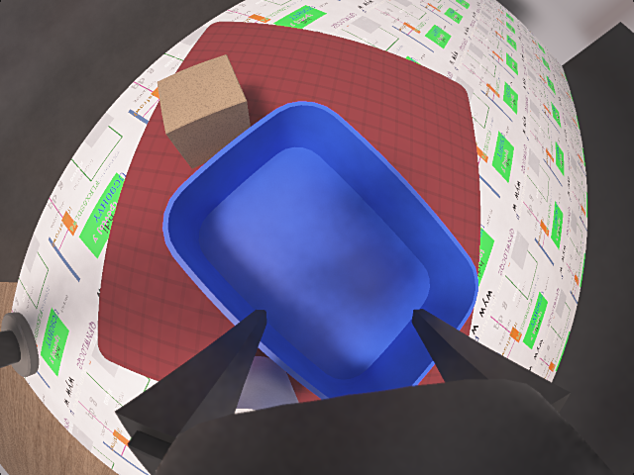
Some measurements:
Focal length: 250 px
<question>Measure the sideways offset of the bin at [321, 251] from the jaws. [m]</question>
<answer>Left: 0.011 meters</answer>
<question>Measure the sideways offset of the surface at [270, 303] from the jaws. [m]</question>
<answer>Left: 0.054 meters</answer>
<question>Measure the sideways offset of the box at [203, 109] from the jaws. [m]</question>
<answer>Left: 0.096 meters</answer>
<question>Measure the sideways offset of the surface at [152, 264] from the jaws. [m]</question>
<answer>Left: 0.167 meters</answer>
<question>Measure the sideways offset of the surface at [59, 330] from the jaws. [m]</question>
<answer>Left: 0.311 meters</answer>
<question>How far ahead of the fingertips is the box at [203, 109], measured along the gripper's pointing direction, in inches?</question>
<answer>1.6 inches</answer>
